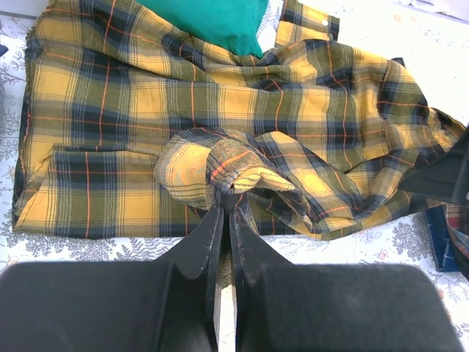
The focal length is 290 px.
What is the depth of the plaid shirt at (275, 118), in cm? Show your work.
True size ~ 70.0 cm
Edge pixels: (22, 118), (451, 119)
Apparent size = sqrt((451 - 22)**2 + (119 - 118)**2) = 429 px
Distance = focal length * true size / apparent size = 290 * 70.0 / 429 = 47.3 cm
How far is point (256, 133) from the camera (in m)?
0.453
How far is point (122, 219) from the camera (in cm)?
39.5
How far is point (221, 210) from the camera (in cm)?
13.4
